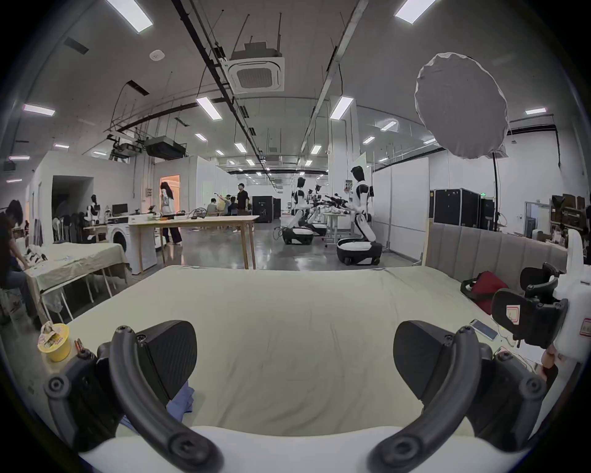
<question>I'd like the distance from the camera to point [378, 246]. In m, please.</question>
<answer>roughly 2.52 meters</answer>
<question>I'd like the distance from the camera to point [190, 177]. In m, please.</question>
<answer>roughly 5.98 meters</answer>
<question>I'd like the distance from the camera to point [421, 171]. In m, please.</question>
<answer>roughly 2.29 meters</answer>
<question>I'd like the distance from the camera to point [282, 184]. In m, please.</question>
<answer>roughly 8.06 meters</answer>
<question>I'd like the distance from the camera to point [199, 196]. In m, please.</question>
<answer>roughly 6.33 meters</answer>
<question>I'd like the distance from the camera to point [325, 240]. In m, please.</question>
<answer>roughly 4.44 meters</answer>
<question>Does point [301, 229] fall at a range of less than 8 meters from the camera? True or false?</question>
<answer>true</answer>
<question>how far is it point [301, 229] to point [282, 184]
In m, please.</question>
<answer>roughly 4.73 meters</answer>
